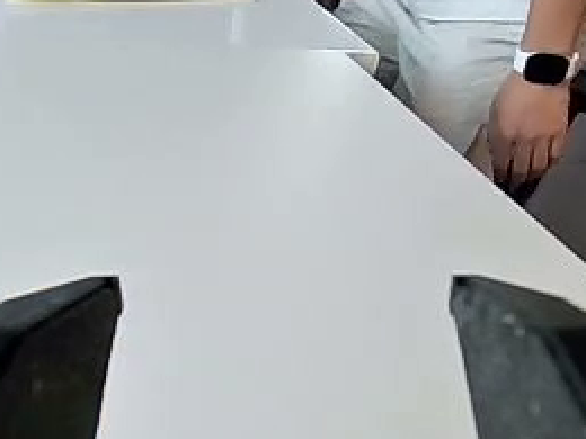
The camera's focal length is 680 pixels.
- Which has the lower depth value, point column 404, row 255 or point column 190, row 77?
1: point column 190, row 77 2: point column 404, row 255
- 2
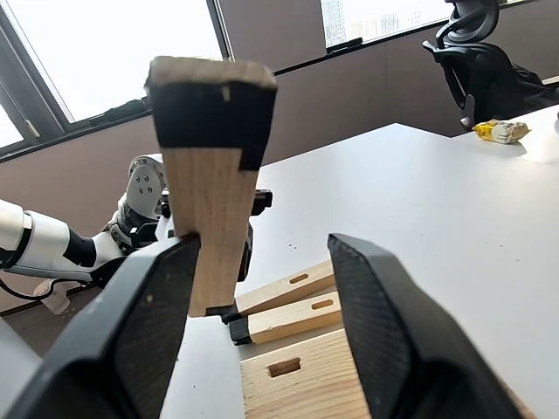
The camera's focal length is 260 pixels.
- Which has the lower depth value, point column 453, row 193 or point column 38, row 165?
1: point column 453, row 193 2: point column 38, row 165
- 1
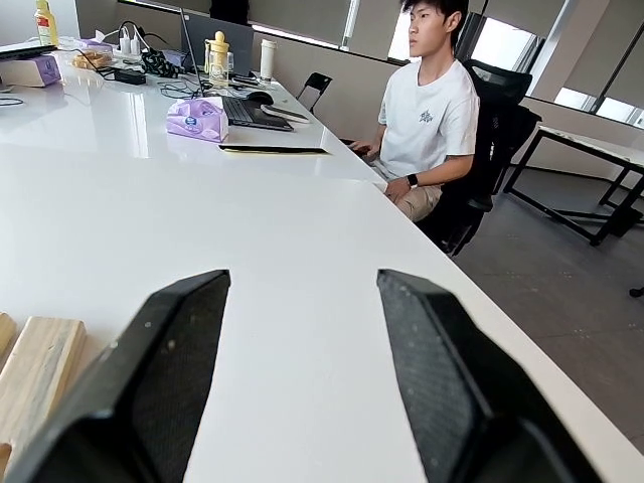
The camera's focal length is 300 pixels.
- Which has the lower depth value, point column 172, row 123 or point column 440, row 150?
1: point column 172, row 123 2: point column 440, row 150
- 1
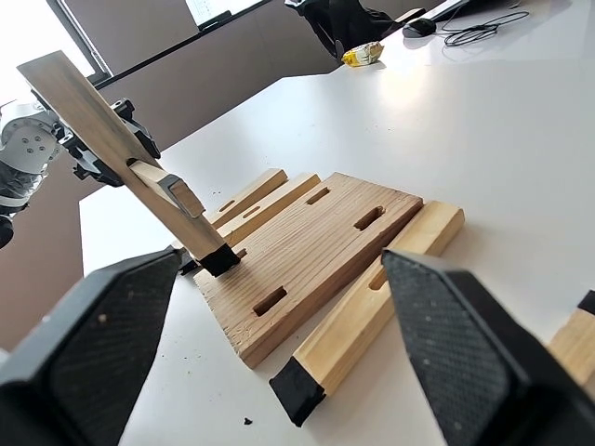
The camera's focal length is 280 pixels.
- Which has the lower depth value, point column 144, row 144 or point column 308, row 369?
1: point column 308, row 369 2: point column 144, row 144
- 1
